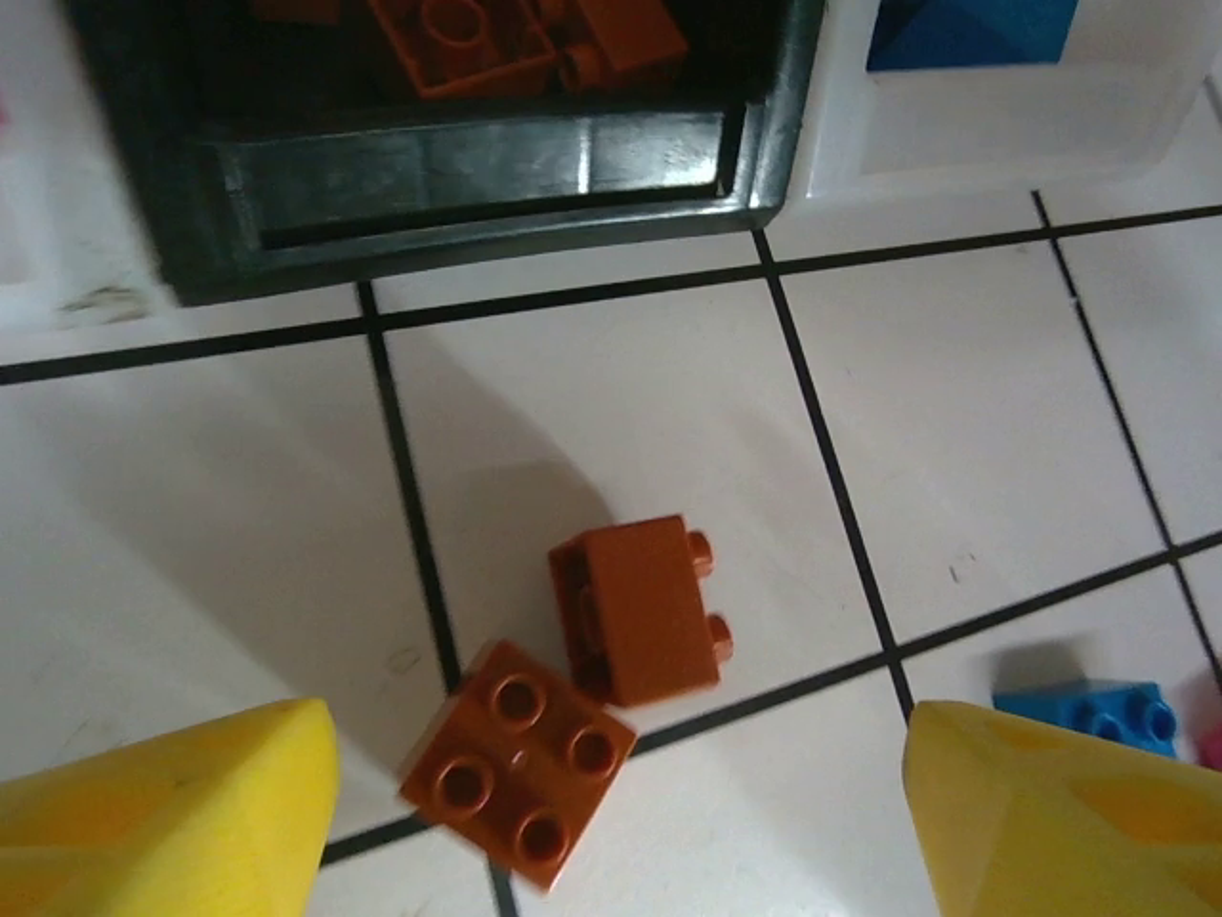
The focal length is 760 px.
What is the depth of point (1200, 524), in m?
0.217
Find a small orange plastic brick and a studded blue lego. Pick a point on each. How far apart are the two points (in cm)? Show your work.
Small orange plastic brick: pixel (516, 765), depth ~ 13.1 cm
Studded blue lego: pixel (1131, 715), depth ~ 17.1 cm
Gap across the image ~ 13.5 cm
Depth gap = 17.1 - 13.1 = 4.0 cm
Total distance = sqrt(gap across the image**2 + depth gap**2) = sqrt(13.5**2 + 4.0**2) = 14.1 cm
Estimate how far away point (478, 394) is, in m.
0.165
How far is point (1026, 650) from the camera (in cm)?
19.0
